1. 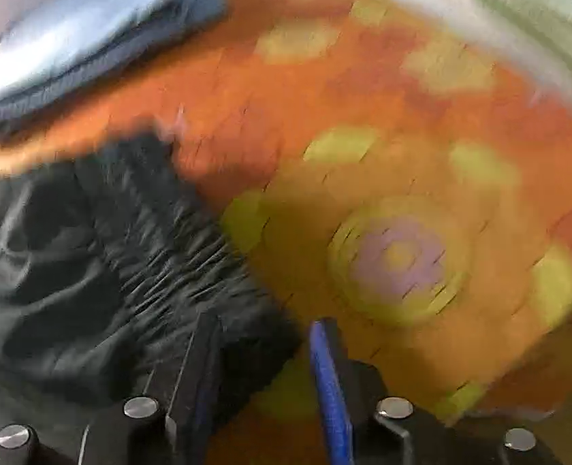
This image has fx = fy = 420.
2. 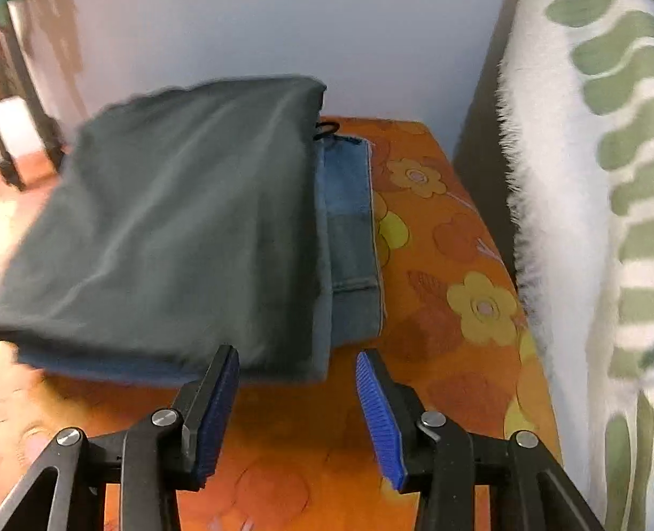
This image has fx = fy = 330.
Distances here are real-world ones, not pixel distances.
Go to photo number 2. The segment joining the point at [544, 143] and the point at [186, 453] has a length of 35.4 cm.
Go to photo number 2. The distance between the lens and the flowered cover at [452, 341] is 23.5 cm.
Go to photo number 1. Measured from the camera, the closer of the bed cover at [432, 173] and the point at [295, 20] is the bed cover at [432, 173].
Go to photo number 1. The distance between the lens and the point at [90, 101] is 32.0 cm.
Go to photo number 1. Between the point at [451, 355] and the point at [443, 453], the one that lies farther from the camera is the point at [451, 355].
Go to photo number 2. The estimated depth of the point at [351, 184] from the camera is 27.8 cm.
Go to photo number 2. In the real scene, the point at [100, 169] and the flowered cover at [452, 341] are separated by 30.8 cm, point to point.
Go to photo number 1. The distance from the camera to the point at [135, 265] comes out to 14.5 cm.
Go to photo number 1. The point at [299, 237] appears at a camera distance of 20.9 cm.
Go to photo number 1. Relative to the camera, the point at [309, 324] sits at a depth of 18.1 cm.
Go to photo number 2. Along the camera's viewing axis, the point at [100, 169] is 21.2 cm out.
